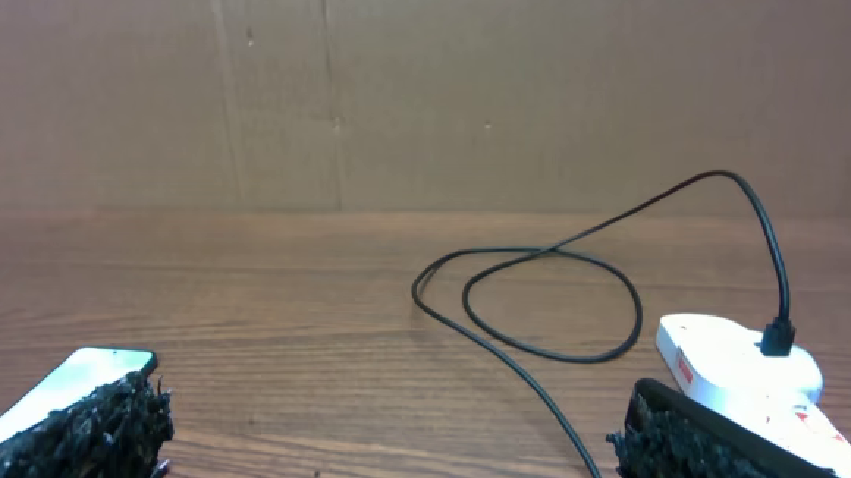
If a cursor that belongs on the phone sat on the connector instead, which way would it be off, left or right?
right
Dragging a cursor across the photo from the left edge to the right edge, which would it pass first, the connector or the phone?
the phone
